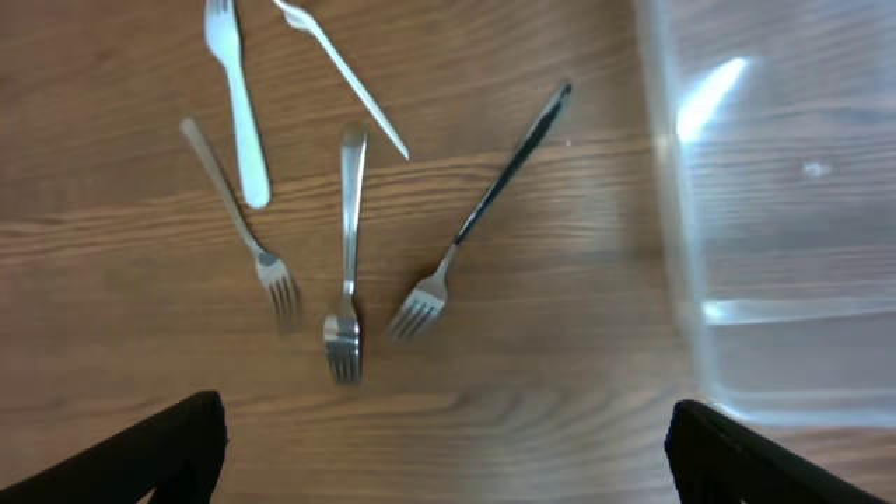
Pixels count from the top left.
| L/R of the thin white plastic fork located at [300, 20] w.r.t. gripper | left |
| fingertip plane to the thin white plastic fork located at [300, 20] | 27.5 cm |
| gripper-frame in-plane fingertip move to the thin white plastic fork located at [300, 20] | 10.2 cm left / 7.9 cm up |
